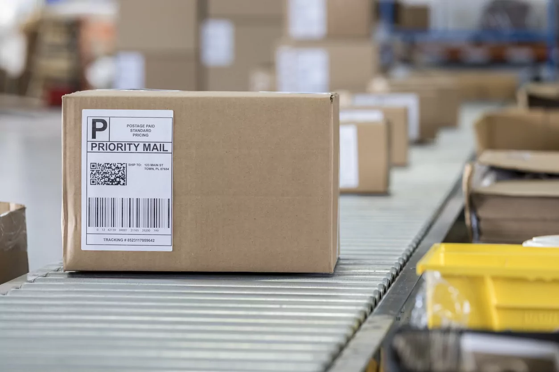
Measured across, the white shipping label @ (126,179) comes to 0.10 meters.
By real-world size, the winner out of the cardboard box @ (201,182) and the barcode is the cardboard box.
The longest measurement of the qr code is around 0.04 meters.
